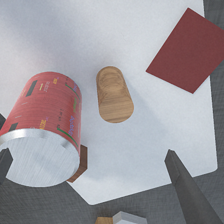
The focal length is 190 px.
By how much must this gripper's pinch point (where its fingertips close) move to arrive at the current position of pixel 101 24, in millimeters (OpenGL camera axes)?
(5, 122, -65)

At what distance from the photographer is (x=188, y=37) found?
0.702 feet

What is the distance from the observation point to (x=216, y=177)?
40.0 centimetres

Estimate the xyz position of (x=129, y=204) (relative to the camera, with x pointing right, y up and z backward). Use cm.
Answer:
(4.0, -21.2, -43.4)

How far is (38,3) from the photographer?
0.178m

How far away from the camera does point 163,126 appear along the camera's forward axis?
0.295m

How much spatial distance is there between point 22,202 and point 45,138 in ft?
1.115

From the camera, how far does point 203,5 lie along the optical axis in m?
0.199

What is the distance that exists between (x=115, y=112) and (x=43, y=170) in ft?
0.278

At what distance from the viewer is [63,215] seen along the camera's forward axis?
440 mm

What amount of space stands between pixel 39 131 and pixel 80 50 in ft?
0.374

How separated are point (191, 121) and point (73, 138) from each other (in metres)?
0.206

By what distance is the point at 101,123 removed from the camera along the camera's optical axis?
0.277m

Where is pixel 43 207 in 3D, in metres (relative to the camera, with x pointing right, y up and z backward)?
(-0.155, -0.216, -0.410)

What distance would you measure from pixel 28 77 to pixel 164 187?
0.344 meters

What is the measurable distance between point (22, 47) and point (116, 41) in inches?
4.14

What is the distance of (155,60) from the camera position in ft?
0.740

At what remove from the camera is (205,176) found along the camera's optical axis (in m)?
0.393

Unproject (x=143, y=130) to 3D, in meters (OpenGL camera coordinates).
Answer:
(0.048, -0.029, -0.295)
